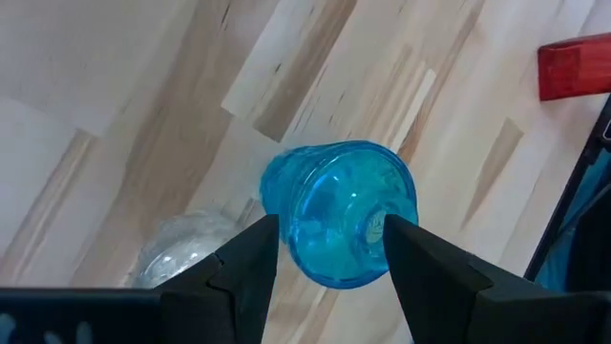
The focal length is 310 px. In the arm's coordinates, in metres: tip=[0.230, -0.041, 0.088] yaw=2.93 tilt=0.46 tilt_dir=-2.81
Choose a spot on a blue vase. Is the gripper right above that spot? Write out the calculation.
Blue vase: pixel (338, 212)
Going straight down, the gripper lands at: (310, 214)
Offset right in the image ≈ 0.011 m
Offset up in the image ≈ 0.001 m
Image right, in the arm's axes = (cos(yaw), sin(yaw)) = (cos(2.93), sin(2.93)) = (-0.978, 0.210)
Image up, in the arm's axes = (-sin(yaw), cos(yaw)) = (-0.210, -0.978)
Move = offset right * image right + offset up * image up = 0.011 * (-0.978, 0.210) + 0.001 * (-0.210, -0.978) = (-0.011, 0.001) m
Target = tip + move = (0.230, -0.041) + (-0.011, 0.001) = (0.219, -0.040) m
Distance to move = sqrt((-0.011)^2 + 0.001^2) = 0.011 m
Lined up (within 0.02 m)? 0.011 < 0.02, so yes
